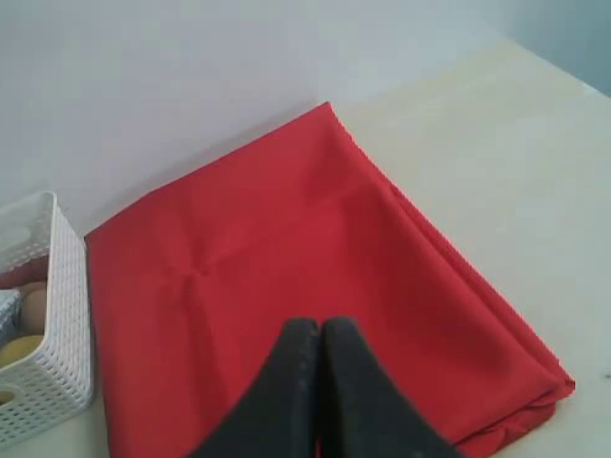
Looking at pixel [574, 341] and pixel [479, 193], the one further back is pixel [479, 193].
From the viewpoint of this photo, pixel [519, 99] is 24.5 inches away.
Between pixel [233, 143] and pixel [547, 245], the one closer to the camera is pixel [547, 245].
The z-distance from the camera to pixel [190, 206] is 24.4 inches.
